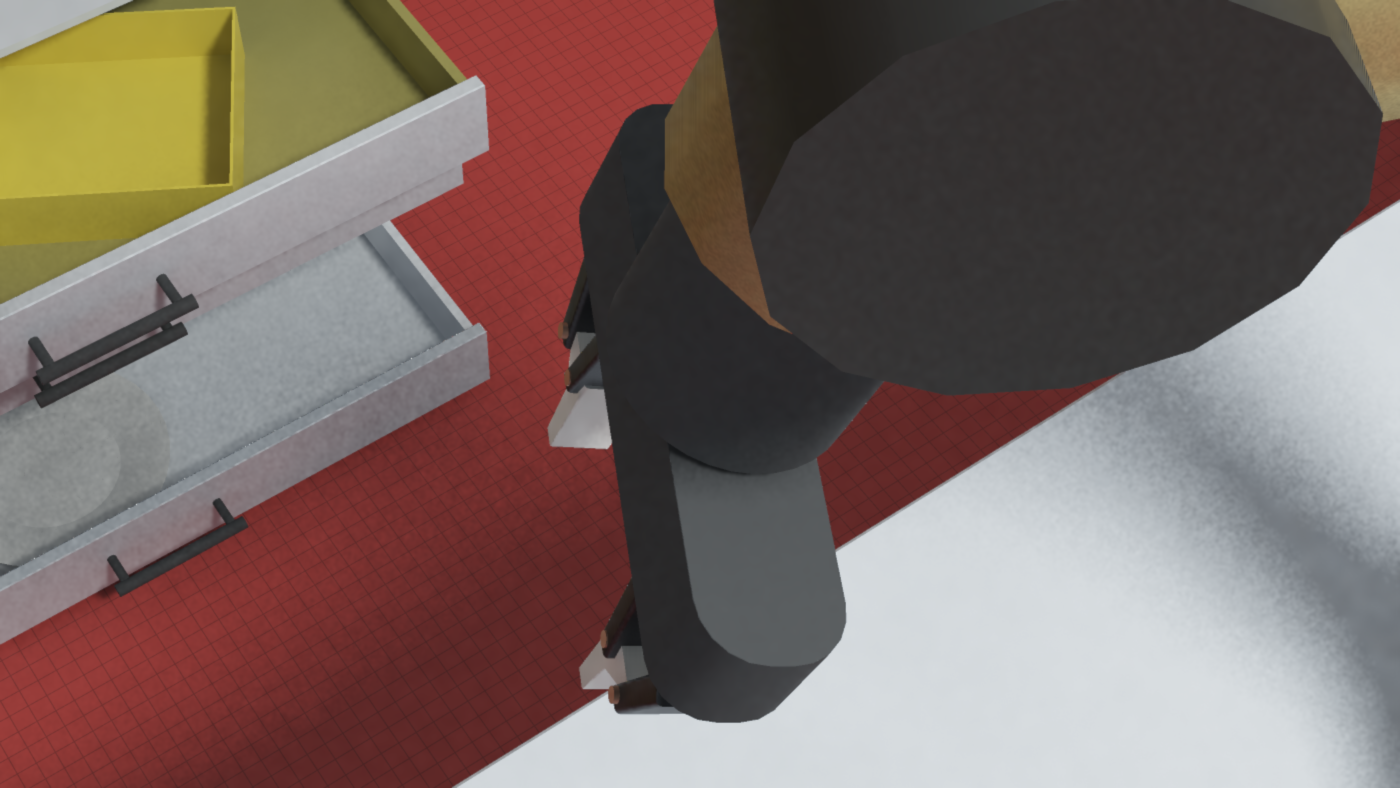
**Is the distance from the camera to the surface at (78, 538) greater than the distance to the surface at (1051, 63)?**
Yes.

**Of the surface at (926, 237) and the surface at (583, 20), which is a longer way from the camera?**
surface at (583, 20)

**In this picture, how far from the camera is the surface at (1244, 322)? (in millimetres) No need to be exact. Leave out the unit.**
1055

**Where along the depth axis is the surface at (1370, 184), counting from the camera? (in millimetres) No need to be exact. Leave out the unit.**
351

**How far is the surface at (1244, 322) to the surface at (1051, 63)? (in millimetres) No need to be exact. Leave out the unit.**
771

**What's the straight distance from the surface at (1370, 184) over to the surface at (926, 237)? (in millimetres) No need to be exact. Leave out the unit.**
76

